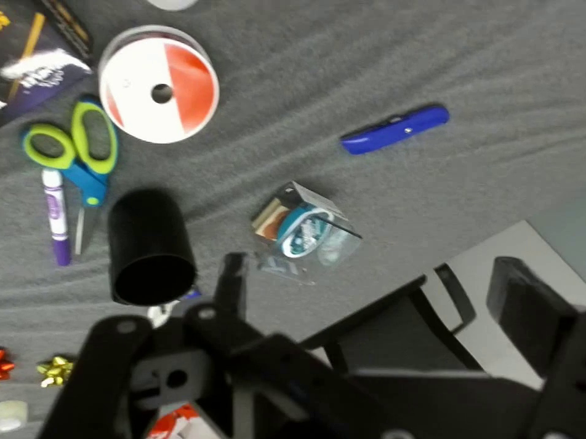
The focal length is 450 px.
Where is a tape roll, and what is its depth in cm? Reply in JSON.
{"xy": [157, 74], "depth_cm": 38.7}
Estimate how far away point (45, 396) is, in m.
0.728
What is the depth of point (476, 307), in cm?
170.7
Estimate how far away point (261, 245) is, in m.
0.584
